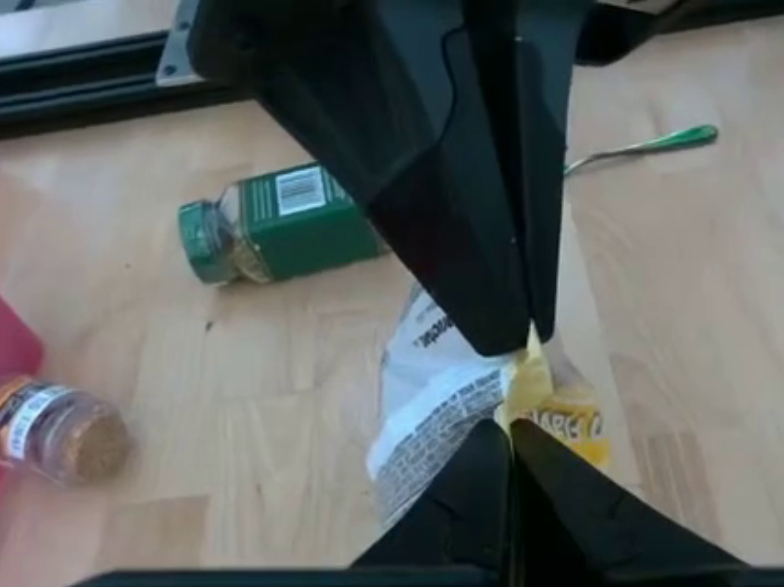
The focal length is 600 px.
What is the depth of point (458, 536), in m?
0.064
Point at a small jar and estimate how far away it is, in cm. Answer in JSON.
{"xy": [41, 428], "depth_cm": 24.7}
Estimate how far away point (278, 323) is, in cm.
30.9
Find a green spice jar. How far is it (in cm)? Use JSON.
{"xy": [285, 228], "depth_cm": 28.9}
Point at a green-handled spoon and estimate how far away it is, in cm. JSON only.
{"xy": [698, 136], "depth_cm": 34.0}
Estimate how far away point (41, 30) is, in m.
0.491
